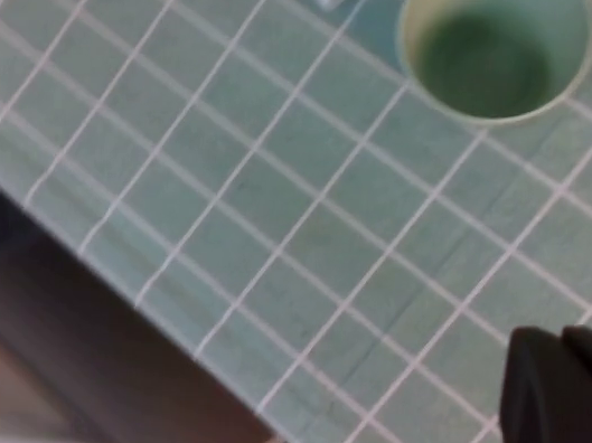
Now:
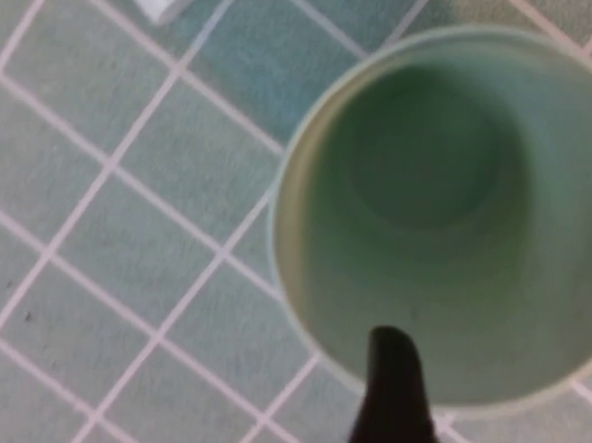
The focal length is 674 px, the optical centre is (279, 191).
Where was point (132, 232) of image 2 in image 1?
[306, 132]
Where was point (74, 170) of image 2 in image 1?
[273, 97]
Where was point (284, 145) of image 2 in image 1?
[398, 74]
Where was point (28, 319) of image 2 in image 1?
[241, 186]
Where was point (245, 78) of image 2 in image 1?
[375, 37]
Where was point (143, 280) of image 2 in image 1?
[312, 162]
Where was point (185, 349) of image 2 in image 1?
[336, 206]
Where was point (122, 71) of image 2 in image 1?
[304, 38]
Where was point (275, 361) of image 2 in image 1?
[395, 211]
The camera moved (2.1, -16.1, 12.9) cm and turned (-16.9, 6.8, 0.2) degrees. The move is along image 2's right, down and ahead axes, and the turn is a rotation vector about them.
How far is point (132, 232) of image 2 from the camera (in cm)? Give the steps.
Same point in image 1: (306, 132)
Lens distortion: small
With the camera's turn undone = (306, 132) rotated by (16.9, -6.8, -0.2) degrees = (224, -81)
Parallax in y = -81 − 232 = -313 px
Pixels from centre = -81 − 191 = -272 px
Depth = (focal length × move down − pixels from centre × move ahead) / parallax = (674 × (-16.1) − (-272) × 12.9) / (-313) = (-10851.4 − (-3508.8)) / (-313) = -7342.6 / (-313) = 23.5 cm
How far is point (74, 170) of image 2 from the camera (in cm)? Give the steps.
Same point in image 1: (273, 97)
Lens distortion: small
With the camera's turn undone = (273, 97) rotated by (16.9, -6.8, -0.2) degrees = (187, -123)
Parallax in y = -123 − 170 = -293 px
Pixels from centre = -123 − 191 = -314 px
Depth = (focal length × move down − pixels from centre × move ahead) / parallax = (674 × (-16.1) − (-314) × 12.9) / (-293) = (-10851.4 − (-4050.6)) / (-293) = -6800.8 / (-293) = 23.2 cm
